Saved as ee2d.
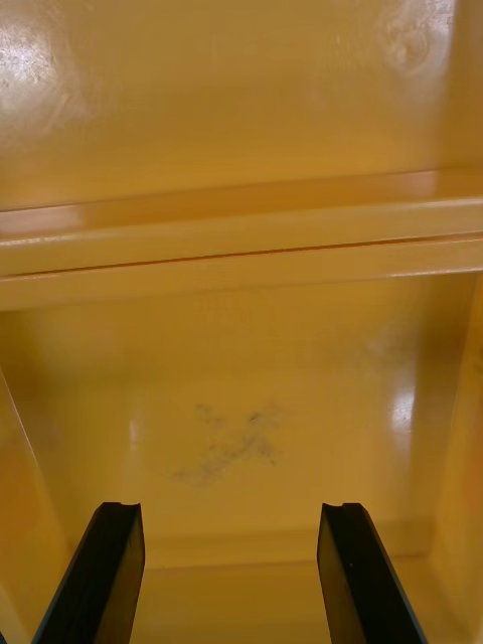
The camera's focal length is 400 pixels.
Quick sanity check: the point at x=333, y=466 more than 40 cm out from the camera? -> Nope
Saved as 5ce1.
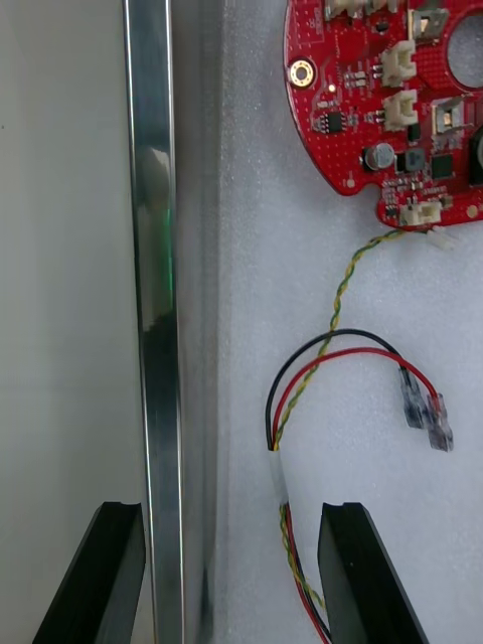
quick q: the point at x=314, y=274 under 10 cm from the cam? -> Nope
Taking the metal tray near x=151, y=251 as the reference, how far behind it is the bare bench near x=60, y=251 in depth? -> 3.0 cm
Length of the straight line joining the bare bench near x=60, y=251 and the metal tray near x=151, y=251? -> 4.8 cm
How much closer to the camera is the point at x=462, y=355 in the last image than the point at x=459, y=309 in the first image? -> 10.4 cm
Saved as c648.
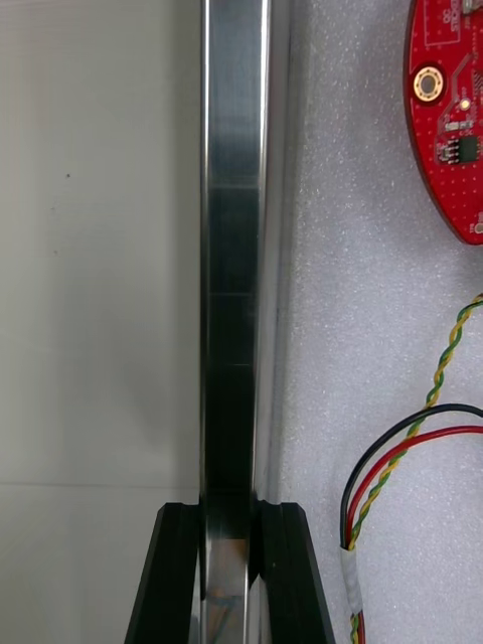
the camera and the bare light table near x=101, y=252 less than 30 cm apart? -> Yep
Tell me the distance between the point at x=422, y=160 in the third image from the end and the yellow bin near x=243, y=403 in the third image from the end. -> 17.7 cm
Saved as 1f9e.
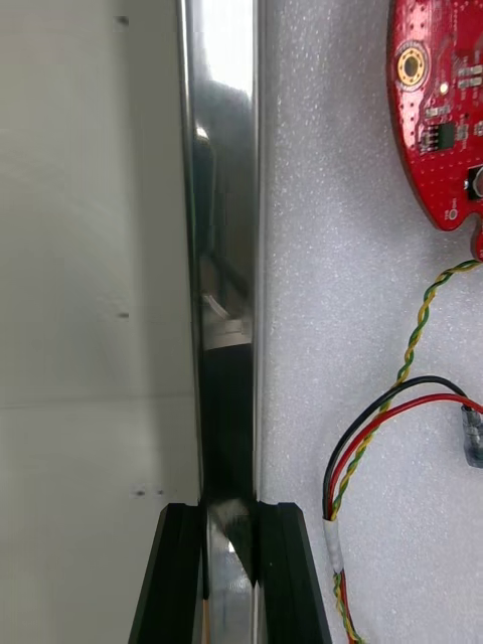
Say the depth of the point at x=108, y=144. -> 9.0 cm
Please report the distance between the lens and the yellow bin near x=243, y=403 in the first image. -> 26.6 cm
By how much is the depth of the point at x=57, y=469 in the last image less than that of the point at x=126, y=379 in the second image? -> 3.2 cm
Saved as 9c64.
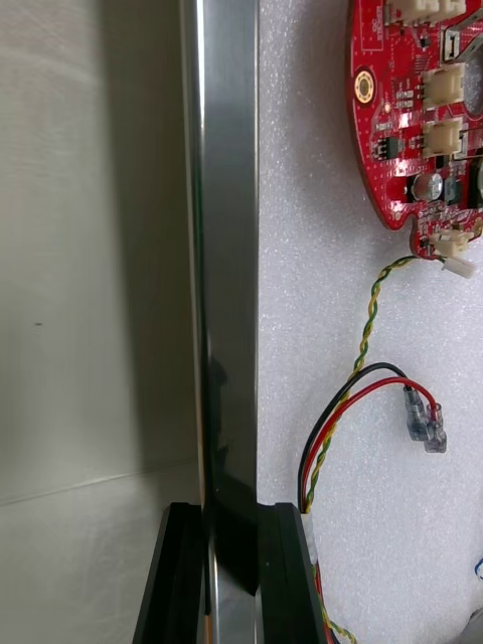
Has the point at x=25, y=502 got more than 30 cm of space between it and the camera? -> Nope
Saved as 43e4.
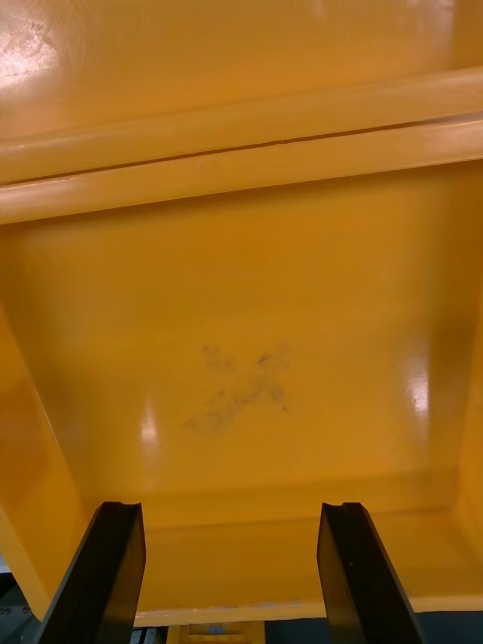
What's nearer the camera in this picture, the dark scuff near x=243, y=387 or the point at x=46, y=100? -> The point at x=46, y=100
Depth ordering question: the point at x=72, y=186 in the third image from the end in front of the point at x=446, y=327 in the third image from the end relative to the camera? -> Yep
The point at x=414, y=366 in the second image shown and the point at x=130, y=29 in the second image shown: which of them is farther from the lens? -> The point at x=414, y=366 in the second image shown
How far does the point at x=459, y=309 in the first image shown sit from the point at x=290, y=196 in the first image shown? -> 13.7 cm
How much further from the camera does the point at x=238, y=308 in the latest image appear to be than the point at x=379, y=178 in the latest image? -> 3.3 cm
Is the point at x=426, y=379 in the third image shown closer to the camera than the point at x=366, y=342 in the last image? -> Yep
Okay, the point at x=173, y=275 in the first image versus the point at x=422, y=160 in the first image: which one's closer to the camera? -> The point at x=173, y=275 in the first image
